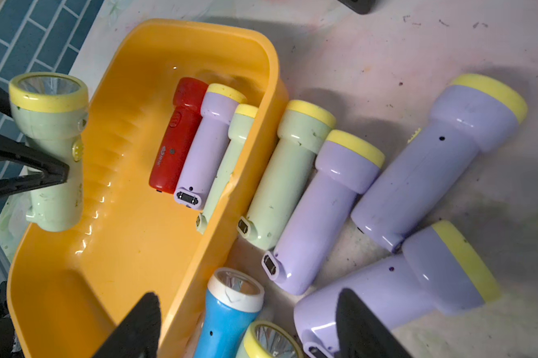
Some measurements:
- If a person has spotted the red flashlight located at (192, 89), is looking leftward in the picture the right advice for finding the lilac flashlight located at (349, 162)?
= no
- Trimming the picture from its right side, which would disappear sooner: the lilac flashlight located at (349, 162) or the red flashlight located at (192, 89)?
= the lilac flashlight
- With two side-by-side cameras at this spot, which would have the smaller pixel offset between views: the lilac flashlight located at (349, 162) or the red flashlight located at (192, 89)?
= the red flashlight
